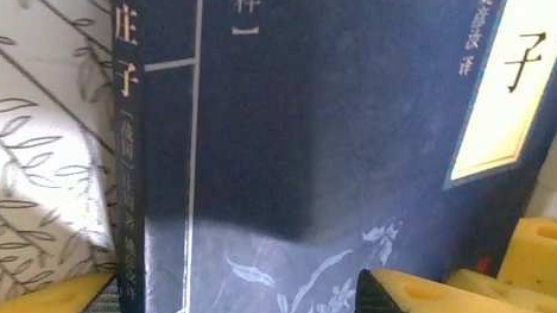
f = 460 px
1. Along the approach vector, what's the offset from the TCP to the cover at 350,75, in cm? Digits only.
1.3
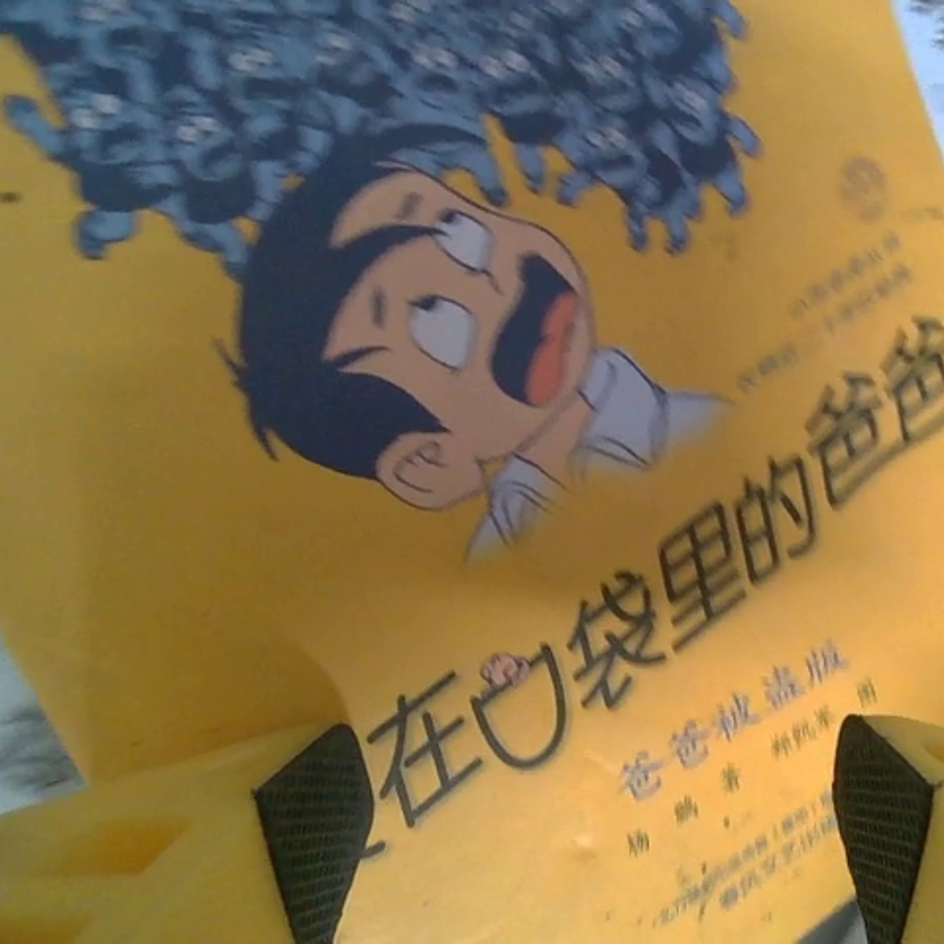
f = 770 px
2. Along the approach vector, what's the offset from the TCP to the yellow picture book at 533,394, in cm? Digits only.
2.5
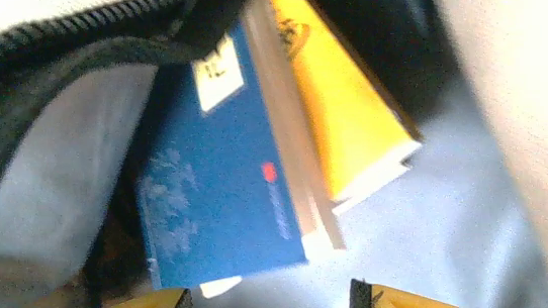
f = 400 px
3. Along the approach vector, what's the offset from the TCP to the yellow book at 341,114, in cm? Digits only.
8.6
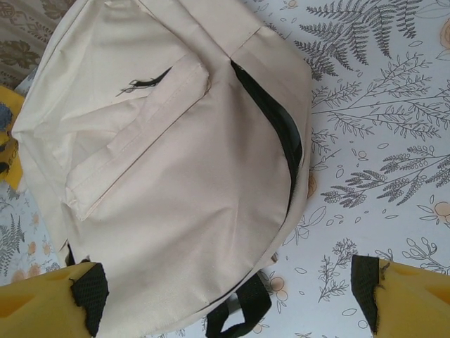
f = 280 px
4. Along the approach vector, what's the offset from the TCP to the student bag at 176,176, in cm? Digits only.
16.9
